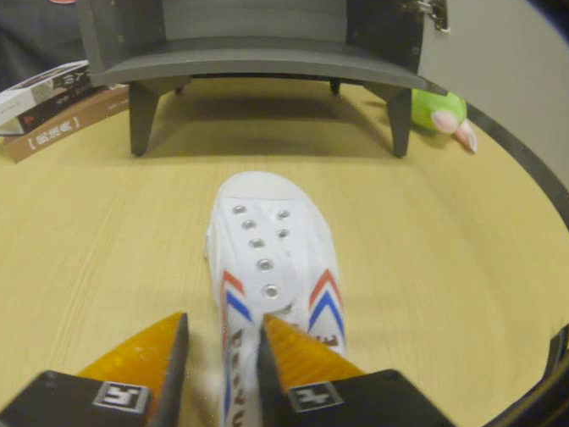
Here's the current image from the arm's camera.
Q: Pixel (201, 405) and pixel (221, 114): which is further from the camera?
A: Pixel (221, 114).
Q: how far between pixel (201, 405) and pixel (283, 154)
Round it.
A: 0.30 m.
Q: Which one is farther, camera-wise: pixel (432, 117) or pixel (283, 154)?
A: Pixel (432, 117).
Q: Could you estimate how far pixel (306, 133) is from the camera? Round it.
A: 0.38 m.
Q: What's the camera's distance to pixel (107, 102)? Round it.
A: 0.36 m.
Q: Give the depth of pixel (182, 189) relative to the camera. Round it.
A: 0.26 m.
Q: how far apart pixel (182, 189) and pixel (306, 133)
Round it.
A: 0.21 m.
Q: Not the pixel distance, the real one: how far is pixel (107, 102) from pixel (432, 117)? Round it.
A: 0.56 m.
